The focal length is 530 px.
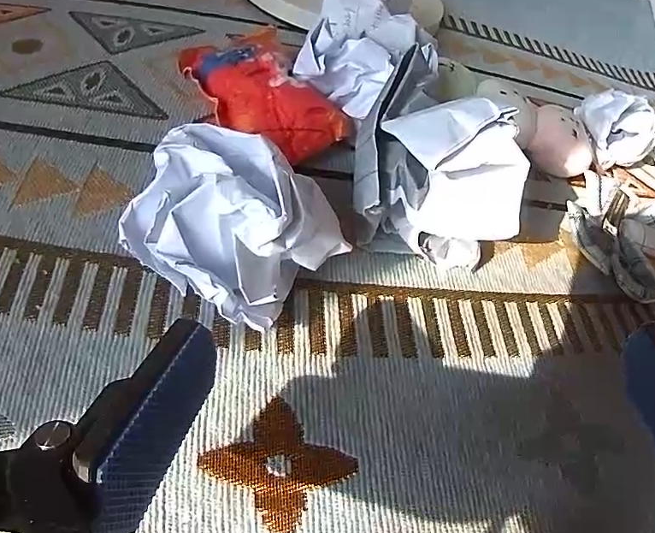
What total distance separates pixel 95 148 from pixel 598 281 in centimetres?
23.4

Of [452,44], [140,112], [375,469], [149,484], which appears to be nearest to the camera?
[149,484]

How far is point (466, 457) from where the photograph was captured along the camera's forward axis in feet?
0.521

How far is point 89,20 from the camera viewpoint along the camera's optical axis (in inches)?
10.21

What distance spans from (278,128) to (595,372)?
0.165 m

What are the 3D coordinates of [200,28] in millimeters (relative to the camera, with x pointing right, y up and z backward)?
(-79, 135, -280)

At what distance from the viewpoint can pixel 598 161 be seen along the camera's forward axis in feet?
0.918

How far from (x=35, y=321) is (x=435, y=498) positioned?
0.135m

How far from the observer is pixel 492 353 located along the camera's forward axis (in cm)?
18.7

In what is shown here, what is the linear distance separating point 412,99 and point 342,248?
0.067 metres

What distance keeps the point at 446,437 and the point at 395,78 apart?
12.7 cm

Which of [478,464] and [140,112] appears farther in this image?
[140,112]

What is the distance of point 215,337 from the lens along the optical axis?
0.167 metres

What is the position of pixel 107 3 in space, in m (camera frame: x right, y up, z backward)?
(-0.142, 0.152, -0.274)

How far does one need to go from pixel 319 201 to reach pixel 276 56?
10.4 centimetres

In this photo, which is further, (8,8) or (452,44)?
(452,44)

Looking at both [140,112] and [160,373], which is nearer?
[160,373]

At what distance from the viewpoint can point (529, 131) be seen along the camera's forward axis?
252mm

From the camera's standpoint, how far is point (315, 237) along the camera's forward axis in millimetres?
150

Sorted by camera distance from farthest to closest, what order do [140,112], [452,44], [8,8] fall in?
[452,44], [8,8], [140,112]

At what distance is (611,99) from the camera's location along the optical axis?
0.267m

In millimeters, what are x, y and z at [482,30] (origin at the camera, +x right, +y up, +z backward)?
(124, 191, -384)

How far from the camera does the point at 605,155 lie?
0.912 feet
